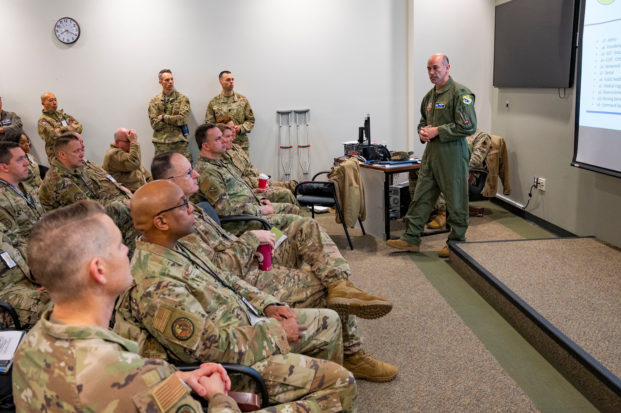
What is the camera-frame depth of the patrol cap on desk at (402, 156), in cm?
458.6
